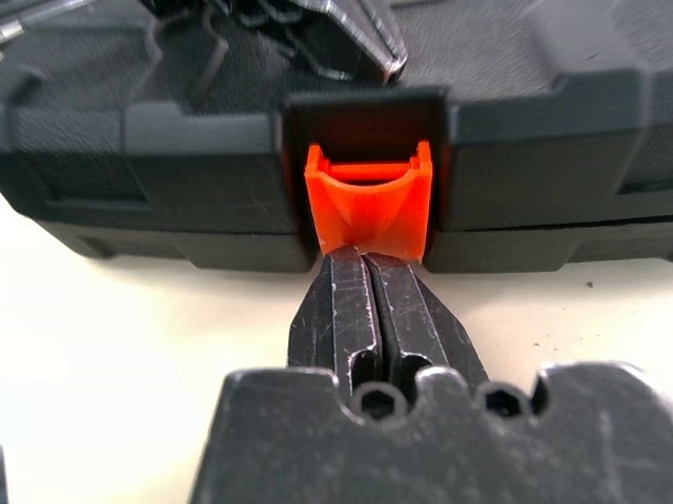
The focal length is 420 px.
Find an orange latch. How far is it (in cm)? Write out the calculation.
Pixel: (368, 205)
Edge pixels: (309, 200), (430, 200)
Size in pixels = 430 - 309 = 121 px
Physical size ≈ 2.5 cm
Depth = focal length * physical size / size in pixels = 420 * 2.5 / 121 = 8.7 cm
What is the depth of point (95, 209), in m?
0.109
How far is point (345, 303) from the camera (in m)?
0.070
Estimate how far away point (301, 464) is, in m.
0.044
